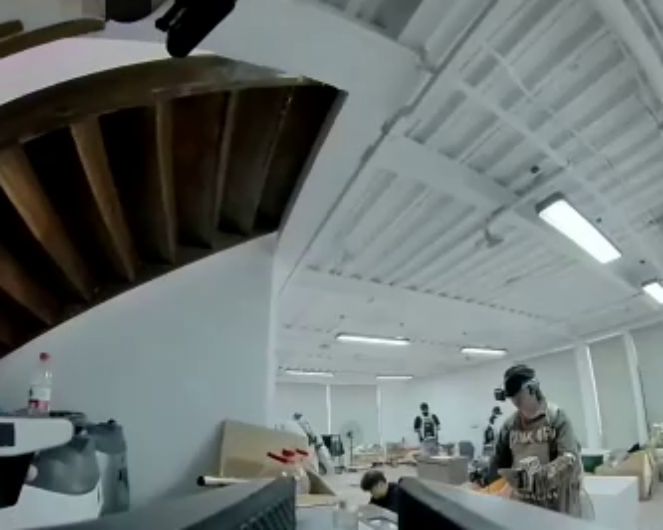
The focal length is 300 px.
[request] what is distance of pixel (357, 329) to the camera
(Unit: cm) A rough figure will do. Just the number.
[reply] 451
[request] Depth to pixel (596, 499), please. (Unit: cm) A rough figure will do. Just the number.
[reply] 156
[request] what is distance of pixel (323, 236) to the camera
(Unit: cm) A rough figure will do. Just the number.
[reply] 211
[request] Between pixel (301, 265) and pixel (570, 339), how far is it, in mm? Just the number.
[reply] 4690
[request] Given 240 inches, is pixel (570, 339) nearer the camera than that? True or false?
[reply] true
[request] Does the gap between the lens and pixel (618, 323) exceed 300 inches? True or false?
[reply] false
